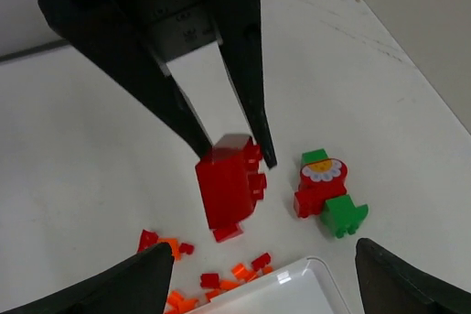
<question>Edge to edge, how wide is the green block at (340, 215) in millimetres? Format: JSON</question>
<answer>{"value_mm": 49}</answer>
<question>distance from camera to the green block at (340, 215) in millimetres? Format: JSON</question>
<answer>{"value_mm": 430}</answer>
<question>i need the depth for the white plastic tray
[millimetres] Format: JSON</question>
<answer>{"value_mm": 421}</answer>
